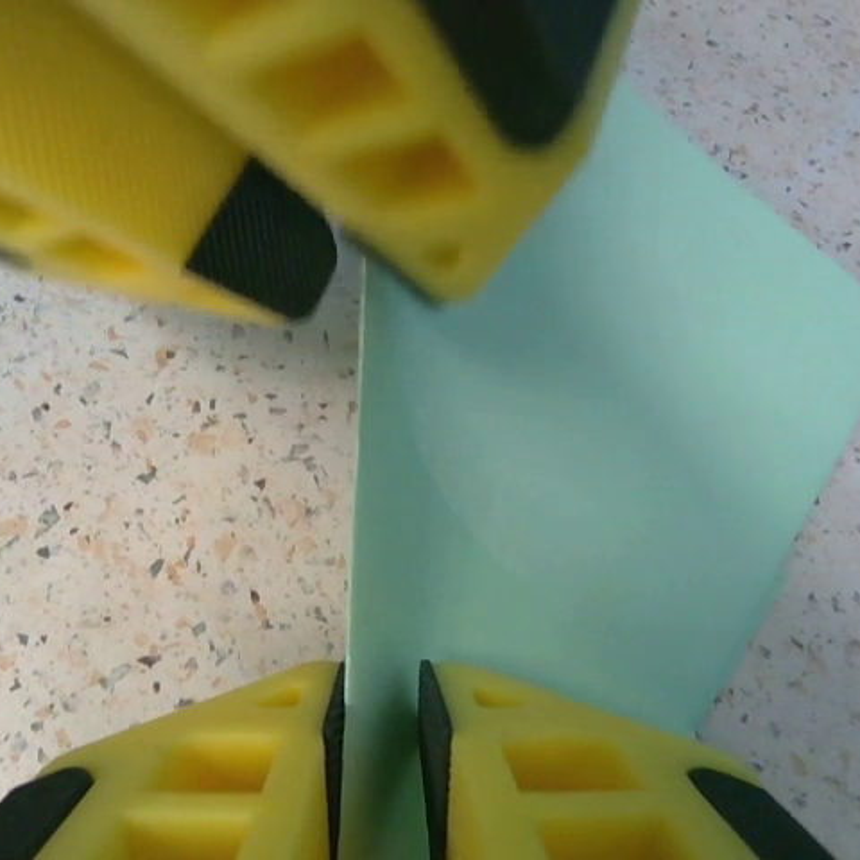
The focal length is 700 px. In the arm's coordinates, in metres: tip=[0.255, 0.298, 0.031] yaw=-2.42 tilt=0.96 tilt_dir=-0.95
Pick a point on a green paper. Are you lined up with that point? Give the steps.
Green paper: pixel (601, 443)
Going straight down, the gripper lands at: (377, 706)
Error right in the picture: about 0.046 m
Error up in the picture: about 0.051 m
Picture right, in the arm's axes = (cos(yaw), sin(yaw)) = (cos(-2.42), sin(-2.42)) = (-0.751, -0.661)
Picture up, in the arm's axes = (-sin(yaw), cos(yaw)) = (0.661, -0.751)
Move = error right * picture right + error up * picture up = 0.046 * (-0.751, -0.661) + 0.051 * (0.661, -0.751) = (-0.001, -0.069) m
New position = tip + move = (0.255, 0.298) + (-0.001, -0.069) = (0.254, 0.229) m
Distance to move = sqrt((-0.001)^2 + (-0.069)^2) = 0.069 m
Lined up (within 0.02 m)? 0.069 >= 0.02, so no
